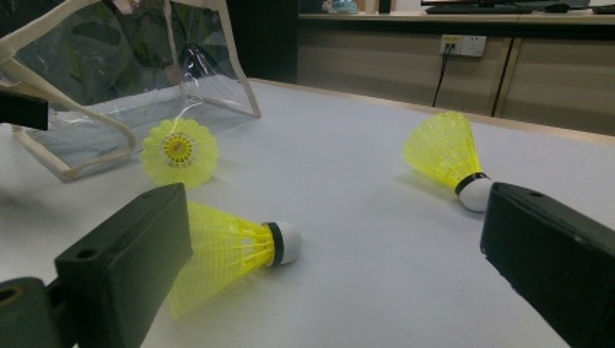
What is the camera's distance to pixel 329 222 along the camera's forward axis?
23.7cm

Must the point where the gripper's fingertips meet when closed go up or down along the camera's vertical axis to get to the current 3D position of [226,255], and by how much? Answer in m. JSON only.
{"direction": "down", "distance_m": 0.036}

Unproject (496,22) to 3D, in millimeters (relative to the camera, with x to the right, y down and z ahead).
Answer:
(740, -592, 1213)

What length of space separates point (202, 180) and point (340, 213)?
13.2 cm

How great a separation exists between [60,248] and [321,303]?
18.9 cm

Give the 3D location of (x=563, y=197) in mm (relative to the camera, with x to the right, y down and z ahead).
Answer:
(211, 19, 256)

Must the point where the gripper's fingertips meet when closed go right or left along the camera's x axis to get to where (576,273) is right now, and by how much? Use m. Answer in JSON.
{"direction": "right", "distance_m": 0.043}

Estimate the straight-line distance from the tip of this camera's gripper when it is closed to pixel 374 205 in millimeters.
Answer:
151

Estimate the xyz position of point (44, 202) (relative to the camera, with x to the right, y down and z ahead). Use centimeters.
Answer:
(-22.9, 2.4, 27.2)

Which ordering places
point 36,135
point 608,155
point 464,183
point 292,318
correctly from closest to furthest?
point 292,318
point 464,183
point 608,155
point 36,135

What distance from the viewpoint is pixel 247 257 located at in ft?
0.584

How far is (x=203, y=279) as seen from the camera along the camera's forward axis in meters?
0.161

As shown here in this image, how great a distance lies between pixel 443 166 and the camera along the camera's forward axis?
0.849 ft

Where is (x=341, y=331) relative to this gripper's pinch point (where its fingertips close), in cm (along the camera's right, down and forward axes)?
(0.9, 7.2, 4.7)

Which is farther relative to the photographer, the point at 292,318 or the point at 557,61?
the point at 557,61

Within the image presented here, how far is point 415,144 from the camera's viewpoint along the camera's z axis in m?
0.272

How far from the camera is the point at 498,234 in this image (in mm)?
81

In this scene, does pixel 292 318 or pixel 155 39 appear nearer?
pixel 292 318

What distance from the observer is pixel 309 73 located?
1852 millimetres

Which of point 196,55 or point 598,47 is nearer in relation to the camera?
point 196,55

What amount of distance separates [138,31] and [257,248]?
295 mm

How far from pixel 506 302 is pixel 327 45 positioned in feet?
5.651

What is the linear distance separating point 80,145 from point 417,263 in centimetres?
39.3

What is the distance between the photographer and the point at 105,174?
31.2 cm

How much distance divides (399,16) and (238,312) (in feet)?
4.950

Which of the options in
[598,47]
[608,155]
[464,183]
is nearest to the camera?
[464,183]

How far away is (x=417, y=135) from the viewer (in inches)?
10.61
